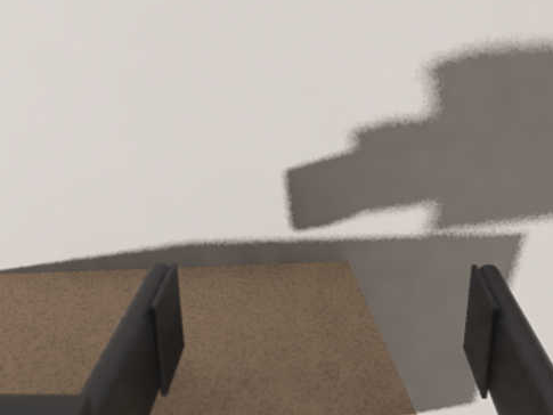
up-down alignment to the spot at [66, 106], tool frame = 4.1 cm up
gripper-frame in-plane fingertip move to the box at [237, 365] = 2.2 cm left; 1.9 cm down
fingertips to the spot at [54, 308] = 7.6 cm
